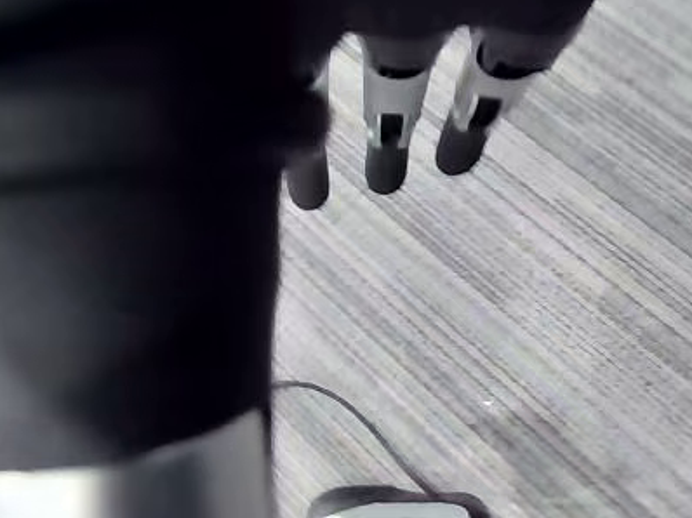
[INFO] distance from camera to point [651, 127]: 57.6 centimeters
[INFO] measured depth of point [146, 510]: 7.6 centimeters
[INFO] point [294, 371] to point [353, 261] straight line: 13.6 centimeters
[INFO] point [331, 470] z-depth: 52.7 centimeters
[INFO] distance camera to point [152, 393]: 7.7 centimeters
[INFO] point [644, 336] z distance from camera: 52.6 centimeters
